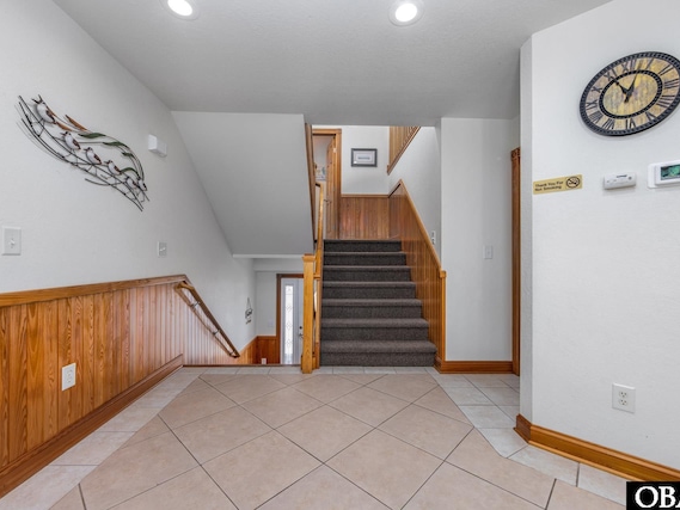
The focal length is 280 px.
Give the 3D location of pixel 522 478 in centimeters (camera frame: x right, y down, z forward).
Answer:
(83, 102, 129)

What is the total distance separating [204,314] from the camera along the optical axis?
3173 mm

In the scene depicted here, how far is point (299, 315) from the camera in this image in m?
6.31

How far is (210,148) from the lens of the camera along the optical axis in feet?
8.96

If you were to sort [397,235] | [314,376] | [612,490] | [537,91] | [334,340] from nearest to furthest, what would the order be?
1. [612,490]
2. [537,91]
3. [314,376]
4. [334,340]
5. [397,235]

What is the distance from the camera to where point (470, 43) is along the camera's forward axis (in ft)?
5.25

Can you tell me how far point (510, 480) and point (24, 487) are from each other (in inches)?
83.6

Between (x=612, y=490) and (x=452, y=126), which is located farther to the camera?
(x=452, y=126)

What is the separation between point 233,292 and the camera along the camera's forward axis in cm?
439

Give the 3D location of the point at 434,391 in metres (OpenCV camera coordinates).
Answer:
(0.71, 1.03, 2.15)

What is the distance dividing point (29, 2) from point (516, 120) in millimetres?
3173

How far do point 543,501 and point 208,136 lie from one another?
329 cm

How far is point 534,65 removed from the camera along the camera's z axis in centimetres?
154

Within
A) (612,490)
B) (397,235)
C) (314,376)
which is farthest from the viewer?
(397,235)

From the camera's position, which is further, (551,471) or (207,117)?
(207,117)

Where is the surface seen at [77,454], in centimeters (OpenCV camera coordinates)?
(-132, 100, 142)

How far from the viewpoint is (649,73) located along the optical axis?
4.12ft

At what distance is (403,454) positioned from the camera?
1.44 m

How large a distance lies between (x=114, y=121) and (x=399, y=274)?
309cm

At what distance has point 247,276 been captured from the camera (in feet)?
17.4

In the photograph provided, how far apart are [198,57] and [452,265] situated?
2.40 metres

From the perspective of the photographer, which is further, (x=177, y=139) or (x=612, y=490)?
(x=177, y=139)

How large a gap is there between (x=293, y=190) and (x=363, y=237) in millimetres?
2440
